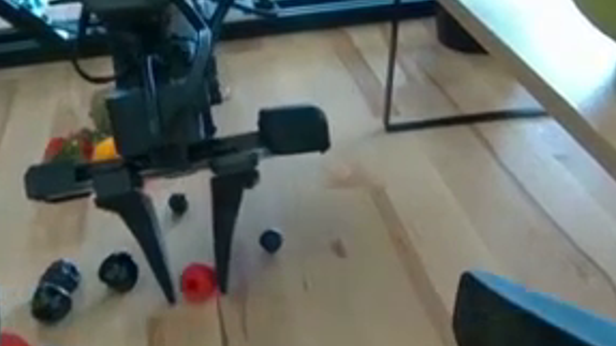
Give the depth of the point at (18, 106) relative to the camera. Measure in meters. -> 0.649 meters
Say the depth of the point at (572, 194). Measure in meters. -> 0.516 meters
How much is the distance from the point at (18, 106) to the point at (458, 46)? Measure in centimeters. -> 43.6 centimeters
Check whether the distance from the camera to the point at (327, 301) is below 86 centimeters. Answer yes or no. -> Yes
